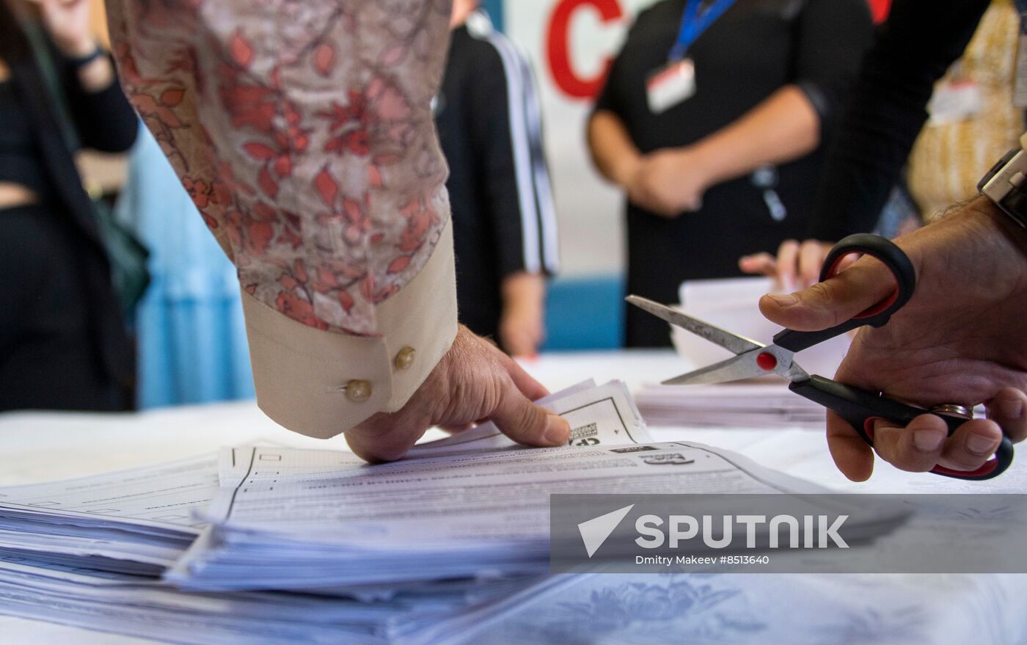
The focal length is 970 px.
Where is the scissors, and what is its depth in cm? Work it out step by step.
Pixel: (800, 341)
Edge pixels: (628, 298), (1006, 436)
Apparent span = sqrt((1006 - 628)^2 + (436 - 298)^2) = 402 px
Physical span: about 20.1 cm
Depth = focal length * physical span / apparent span = 970 * 20.1 / 402 = 48.5 cm
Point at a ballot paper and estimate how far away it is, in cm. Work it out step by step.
Pixel: (438, 500)
Edge pixels: (166, 577), (823, 490)
Apparent span = sqrt((823 - 166)^2 + (577 - 490)^2) = 663 px
Physical span: about 27.3 cm
Depth = focal length * physical span / apparent span = 970 * 27.3 / 663 = 39.9 cm
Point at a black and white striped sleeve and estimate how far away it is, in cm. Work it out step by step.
Pixel: (515, 161)
Edge pixels: (496, 32), (531, 272)
Apparent span = sqrt((531 - 496)^2 + (272 - 32)^2) = 243 px
Physical span: about 37.1 cm
Depth = focal length * physical span / apparent span = 970 * 37.1 / 243 = 148.1 cm
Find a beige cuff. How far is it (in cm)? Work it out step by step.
Pixel: (347, 362)
Edge pixels: (257, 401), (454, 304)
Apparent span = sqrt((454 - 257)^2 + (401 - 304)^2) = 220 px
Physical span: about 10.0 cm
Depth = focal length * physical span / apparent span = 970 * 10.0 / 220 = 44.1 cm
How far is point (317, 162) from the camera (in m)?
0.39
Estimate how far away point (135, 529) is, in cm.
40.4
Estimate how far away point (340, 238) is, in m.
0.40
